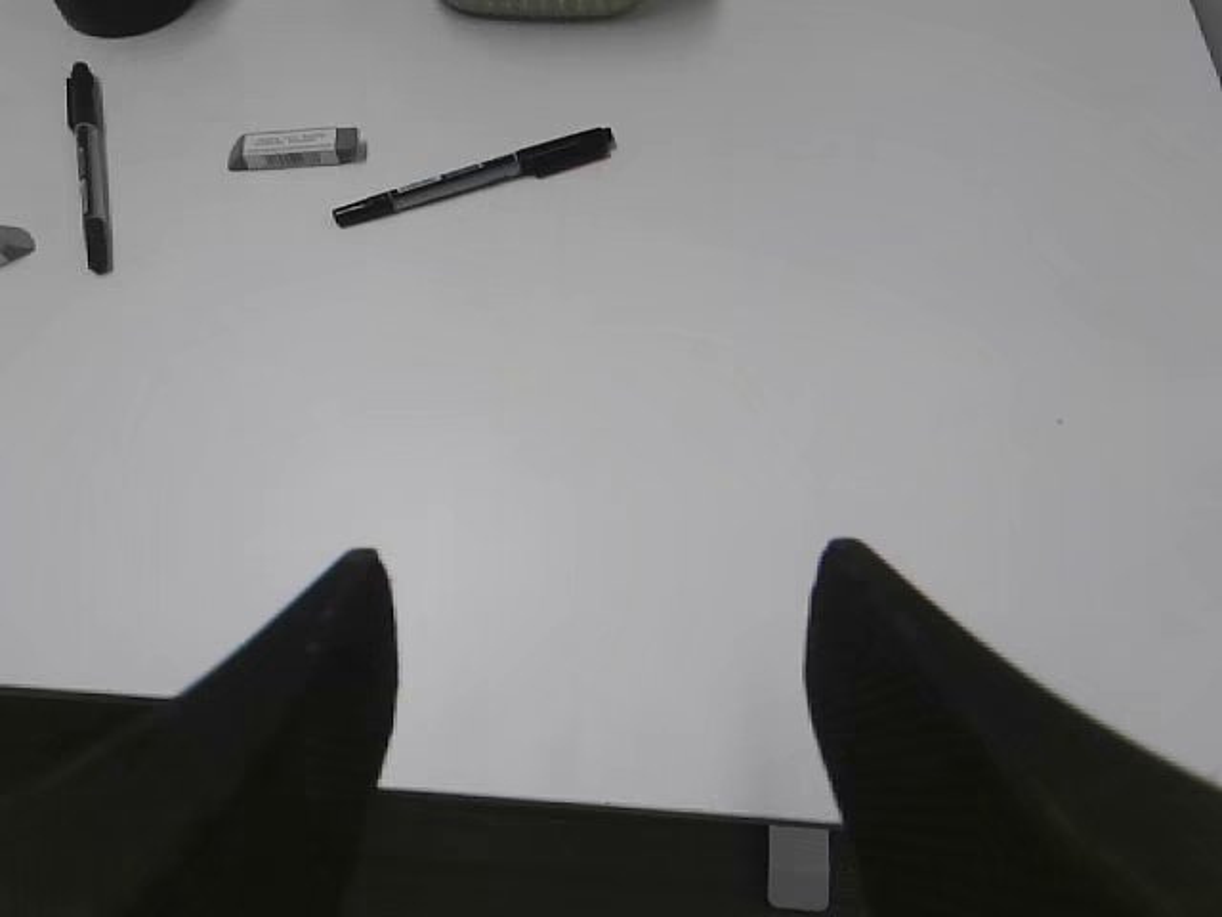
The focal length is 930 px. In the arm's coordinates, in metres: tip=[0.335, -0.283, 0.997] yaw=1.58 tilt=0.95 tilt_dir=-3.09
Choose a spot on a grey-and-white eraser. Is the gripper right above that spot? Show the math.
Grey-and-white eraser: at (312, 144)
Going straight down, the gripper lands at: (631, 832)
Offset right in the image ≈ -0.145 m
Offset up in the image ≈ 0.305 m
Image right, in the arm's axes = (cos(yaw), sin(yaw)) = (cos(1.58), sin(1.58)) = (-0.009, 1.000)
Image up, in the arm's axes = (-sin(yaw), cos(yaw)) = (-1.000, -0.009)
Move = offset right × image right + offset up × image up = -0.145 × (-0.009, 1.000) + 0.305 × (-1.000, -0.009) = (-0.304, -0.148) m
Goal = tip + move = (0.335, -0.283) + (-0.304, -0.148) = (0.031, -0.431) m
Distance to move = √((-0.304)² + (-0.148)²) = 0.338 m
Lined up (within 0.02 m)? 0.338 ≥ 0.02, so no
